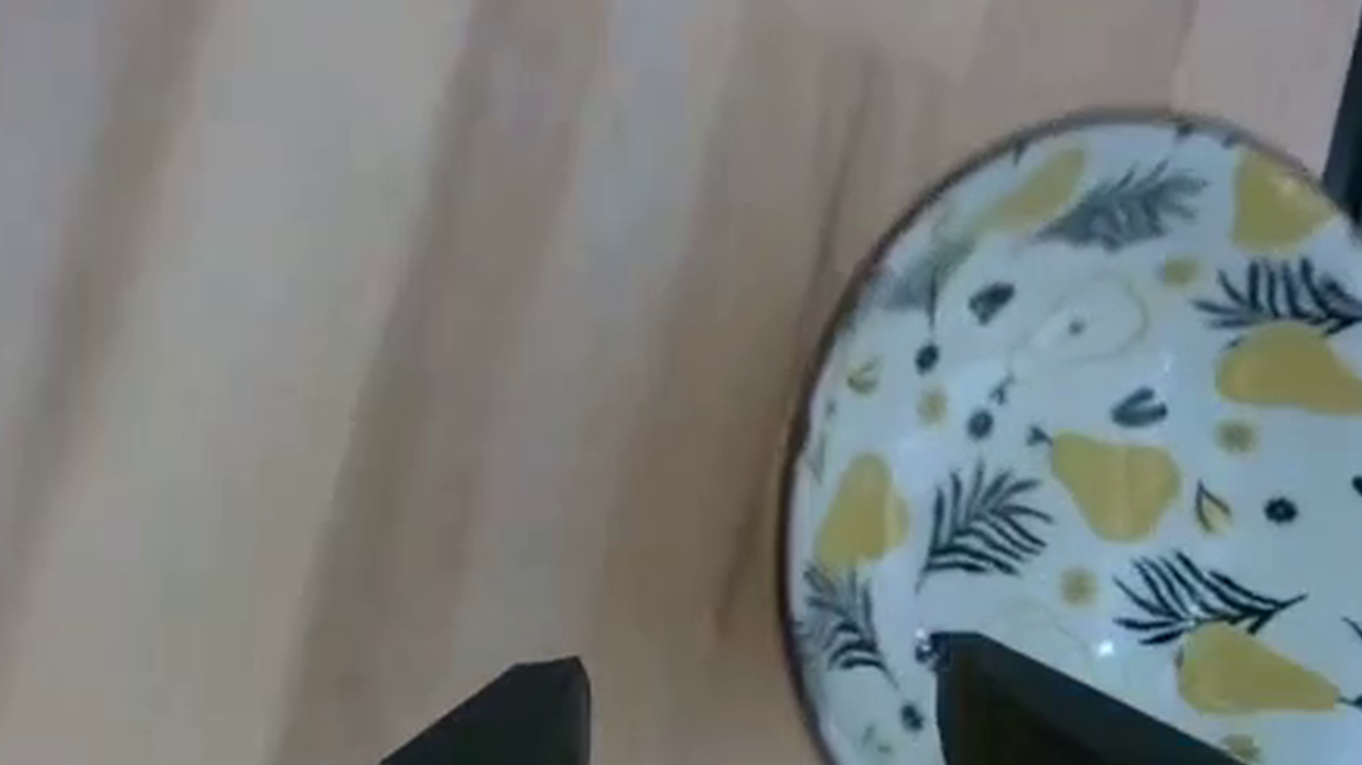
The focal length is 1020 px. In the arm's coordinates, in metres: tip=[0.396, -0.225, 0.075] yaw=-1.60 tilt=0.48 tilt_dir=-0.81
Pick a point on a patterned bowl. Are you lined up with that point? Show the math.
Patterned bowl: at (1123, 457)
Spot straight below the gripper: (583, 600)
Offset right in the picture ≈ 0.099 m
Offset up in the picture ≈ 0.025 m
Picture right, in the arm's axes = (cos(yaw), sin(yaw)) = (cos(-1.60), sin(-1.60)) = (-0.029, -1.000)
Picture up, in the arm's axes = (-sin(yaw), cos(yaw)) = (1.000, -0.029)
Move = offset right * picture right + offset up * picture up = 0.099 * (-0.029, -1.000) + 0.025 * (1.000, -0.029) = (0.022, -0.100) m
New position = tip + move = (0.396, -0.225) + (0.022, -0.100) = (0.418, -0.325) m
Distance to move = sqrt(0.022^2 + (-0.100)^2) = 0.102 m
Lined up (within 0.02 m)? 0.102 >= 0.02, so no
